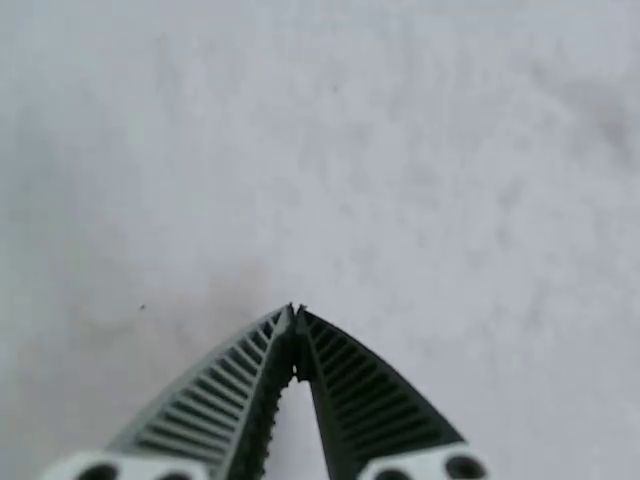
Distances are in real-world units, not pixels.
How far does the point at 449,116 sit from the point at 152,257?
0.096m

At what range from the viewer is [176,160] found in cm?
13.6

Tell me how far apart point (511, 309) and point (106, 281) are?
0.115 m

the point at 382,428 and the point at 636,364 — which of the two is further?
the point at 636,364

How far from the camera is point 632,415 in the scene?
0.400ft

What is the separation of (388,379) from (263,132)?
79mm

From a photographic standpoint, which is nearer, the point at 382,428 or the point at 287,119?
the point at 382,428

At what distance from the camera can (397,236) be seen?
13.0 centimetres

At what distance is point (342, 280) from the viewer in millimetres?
129

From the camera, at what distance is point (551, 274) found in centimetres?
12.6

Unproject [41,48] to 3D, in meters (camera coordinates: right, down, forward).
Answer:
(-0.083, -0.058, 0.142)

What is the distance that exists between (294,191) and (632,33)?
0.111 meters

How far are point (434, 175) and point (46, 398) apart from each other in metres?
0.128

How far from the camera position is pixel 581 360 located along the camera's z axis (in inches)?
4.87

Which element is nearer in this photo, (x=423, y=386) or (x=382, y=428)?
(x=382, y=428)

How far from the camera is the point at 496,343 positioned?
12.5 centimetres

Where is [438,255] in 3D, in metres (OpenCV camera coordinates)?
(0.036, 0.006, 0.129)

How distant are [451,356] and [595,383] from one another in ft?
0.127

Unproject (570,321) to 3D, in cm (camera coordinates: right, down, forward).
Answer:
(7.1, 2.4, 12.5)

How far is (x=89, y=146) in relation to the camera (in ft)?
0.452

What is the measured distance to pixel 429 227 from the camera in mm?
129
